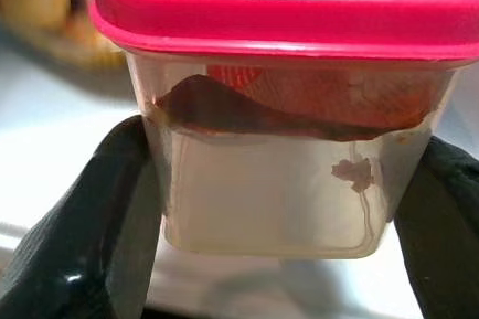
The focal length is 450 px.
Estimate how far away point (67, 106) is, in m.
0.196
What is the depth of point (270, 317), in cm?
16.1
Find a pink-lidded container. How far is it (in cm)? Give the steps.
Pixel: (298, 3)
Opposite edges: (127, 51), (473, 60)
Apparent size = sqrt((473 - 127)**2 + (60 - 51)**2) = 346 px
Physical size ~ 5.0 cm
Depth = focal length * physical size / apparent size = 450 * 5.0 / 346 = 6.5 cm
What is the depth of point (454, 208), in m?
0.071
